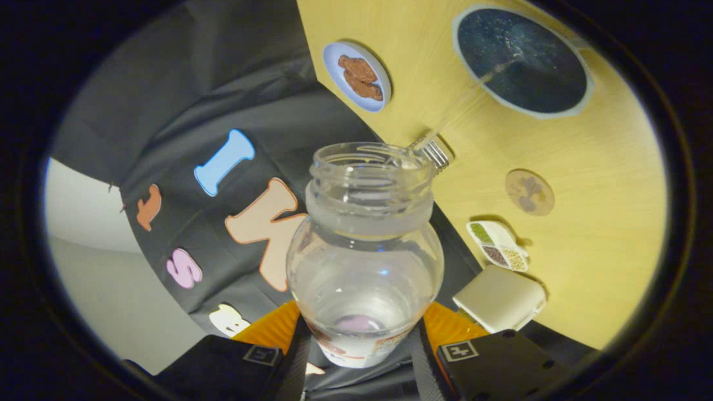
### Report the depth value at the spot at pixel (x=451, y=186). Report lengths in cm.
44.5 cm

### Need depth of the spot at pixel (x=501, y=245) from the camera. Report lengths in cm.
36.1 cm

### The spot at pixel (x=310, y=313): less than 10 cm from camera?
yes

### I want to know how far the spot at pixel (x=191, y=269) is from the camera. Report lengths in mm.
692 mm

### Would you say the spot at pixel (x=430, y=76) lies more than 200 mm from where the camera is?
yes

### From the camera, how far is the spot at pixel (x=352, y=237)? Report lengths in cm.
7.2 cm

